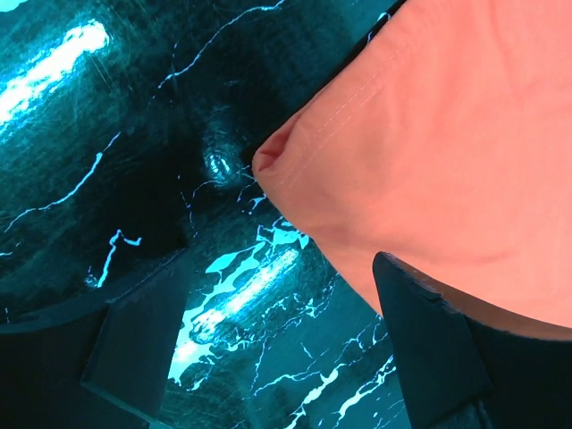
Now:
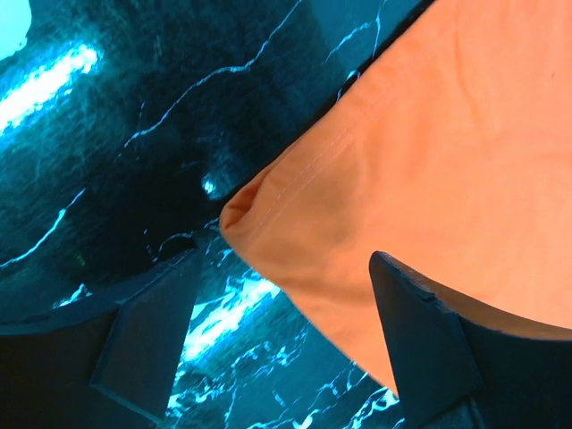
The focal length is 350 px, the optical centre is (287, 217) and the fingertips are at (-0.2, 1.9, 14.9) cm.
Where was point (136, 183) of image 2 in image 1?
[169, 127]
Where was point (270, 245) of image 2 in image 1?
[300, 193]
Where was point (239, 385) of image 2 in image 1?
[269, 336]
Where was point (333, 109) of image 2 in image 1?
[364, 51]
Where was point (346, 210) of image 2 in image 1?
[375, 158]
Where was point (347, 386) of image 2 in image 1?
[372, 341]
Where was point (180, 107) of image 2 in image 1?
[212, 48]
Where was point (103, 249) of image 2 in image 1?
[138, 195]
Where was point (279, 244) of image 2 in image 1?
[309, 192]
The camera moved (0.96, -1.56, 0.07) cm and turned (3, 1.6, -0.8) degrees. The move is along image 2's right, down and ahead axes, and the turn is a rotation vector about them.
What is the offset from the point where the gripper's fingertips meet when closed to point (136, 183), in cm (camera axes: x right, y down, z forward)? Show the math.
In image 1: (169, 127)
Lens distortion: small
Corrected for the turn = (169, 127) rotated by (-3, -1.6, 0.8) degrees = (161, 144)
Disparity in y = 144 - 183 = -39 px
Pixels from centre = 144 - 217 = -73 px
Depth = (focal length × move down - pixels from centre × move ahead) / disparity = (350 × (-1.56) - (-73) × 0.07) / (-39) = (-546 - (-5.11)) / (-39) = -540.89 / (-39) = 13.9 cm
Right of the camera = (x - centre x) × depth / focal length = (136 - 287) × 13.9 / 350 = -6.0 cm
Down from the camera = (y - centre y) × depth / focal length = (183 - 217) × 13.9 / 350 = -1.4 cm
Offset = (right, down, depth) - fingertips = (-6.0, -1.4, 13.9) - (-0.2, 1.9, 14.9) = (-5.8, -3.3, -1.0) cm
Is that point where the fingertips would close? no
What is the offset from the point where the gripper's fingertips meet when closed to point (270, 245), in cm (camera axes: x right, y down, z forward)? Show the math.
In image 1: (300, 193)
Lens distortion: small
Corrected for the turn = (300, 193) rotated by (-3, -1.6, 0.8) degrees = (290, 211)
Disparity in y = 211 - 245 = -34 px
Pixels from centre = 211 - 217 = -6 px
Depth = (focal length × move down - pixels from centre × move ahead) / disparity = (350 × (-1.56) - (-6) × 0.07) / (-34) = (-546 - (-0.42)) / (-34) = -545.58 / (-34) = 16.0 cm
Right of the camera = (x - centre x) × depth / focal length = (270 - 287) × 16.0 / 350 = -0.8 cm
Down from the camera = (y - centre y) × depth / focal length = (245 - 217) × 16.0 / 350 = 1.3 cm
Offset = (right, down, depth) - fingertips = (-0.8, 1.3, 16.0) - (-0.2, 1.9, 14.9) = (-0.6, -0.6, 1.1) cm
Is that point where the fingertips would close? maybe
